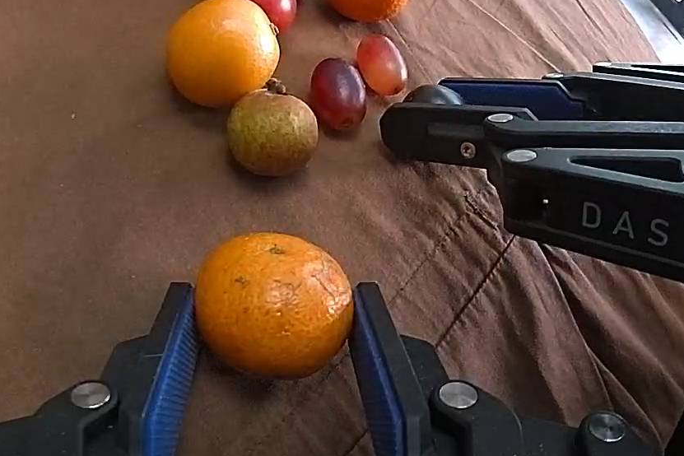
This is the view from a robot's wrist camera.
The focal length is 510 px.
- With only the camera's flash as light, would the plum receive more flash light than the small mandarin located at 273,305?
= no
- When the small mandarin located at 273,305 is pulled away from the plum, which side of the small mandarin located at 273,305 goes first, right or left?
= left
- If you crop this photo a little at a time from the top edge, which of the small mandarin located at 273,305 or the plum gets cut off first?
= the plum
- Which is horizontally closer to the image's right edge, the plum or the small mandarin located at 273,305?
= the plum
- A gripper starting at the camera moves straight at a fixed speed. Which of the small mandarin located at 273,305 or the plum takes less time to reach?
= the small mandarin
